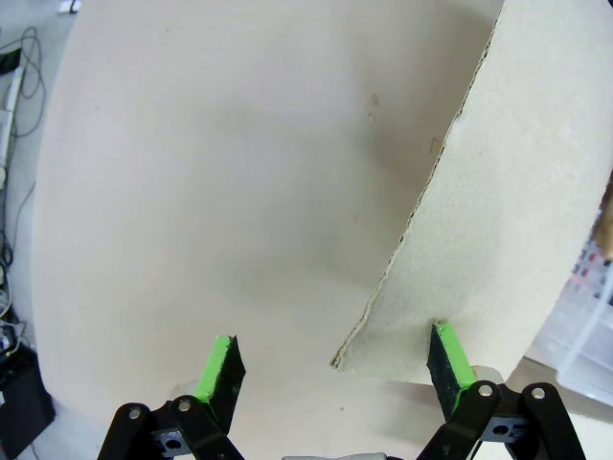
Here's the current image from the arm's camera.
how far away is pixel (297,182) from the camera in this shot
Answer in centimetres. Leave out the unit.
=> 27.1
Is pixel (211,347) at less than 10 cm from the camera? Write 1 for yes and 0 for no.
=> 0
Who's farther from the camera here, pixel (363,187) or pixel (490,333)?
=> pixel (363,187)
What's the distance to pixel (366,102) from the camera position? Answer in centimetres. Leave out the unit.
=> 25.6
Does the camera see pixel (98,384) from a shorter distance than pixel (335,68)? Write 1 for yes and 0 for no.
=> 0
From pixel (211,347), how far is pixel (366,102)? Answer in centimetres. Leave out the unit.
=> 25.3
